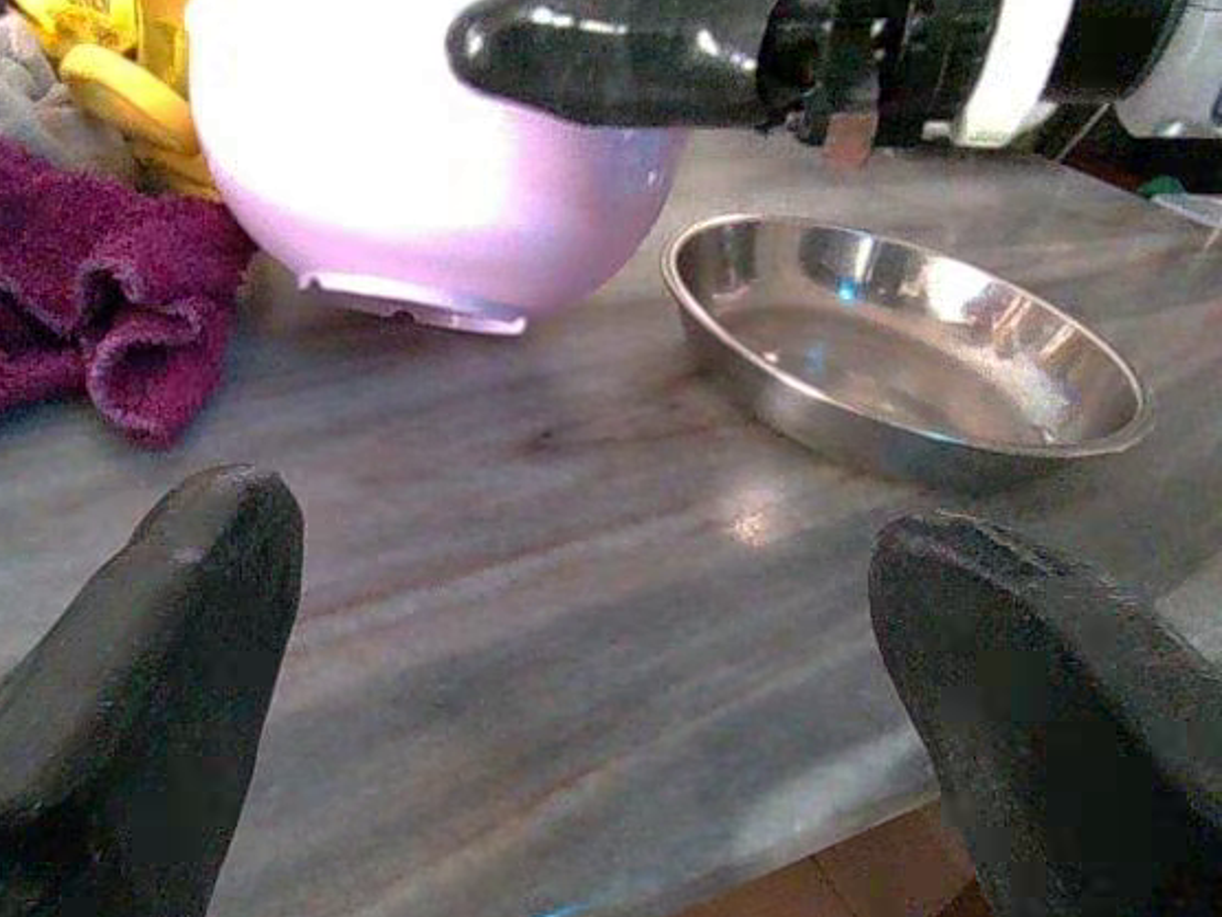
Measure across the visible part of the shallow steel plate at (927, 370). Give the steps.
Physical size: about 14.3 cm
Opposite edges: (665, 283), (1139, 441)
Size in pixels = sqrt((1139 - 665)^2 + (441 - 283)^2) = 500 px
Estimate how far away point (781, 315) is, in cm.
33.7
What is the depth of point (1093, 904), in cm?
6.6
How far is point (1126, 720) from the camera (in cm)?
6.3
